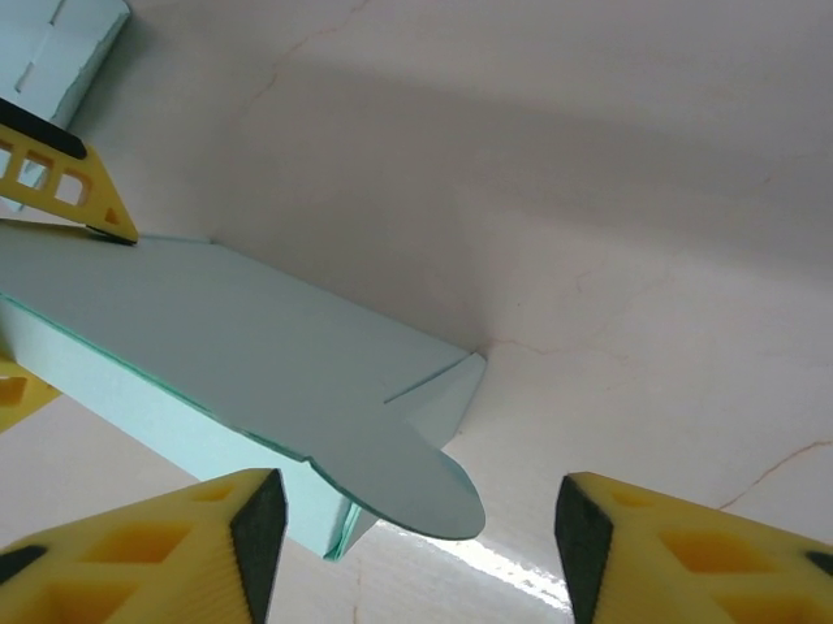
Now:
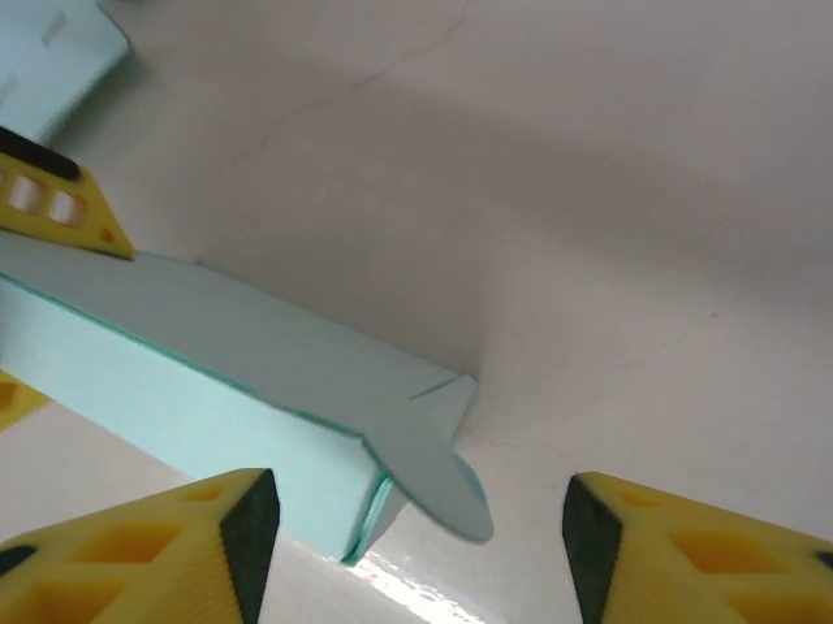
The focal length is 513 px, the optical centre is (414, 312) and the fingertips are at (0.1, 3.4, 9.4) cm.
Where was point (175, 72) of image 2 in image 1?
[176, 30]
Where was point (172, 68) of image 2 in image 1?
[173, 27]
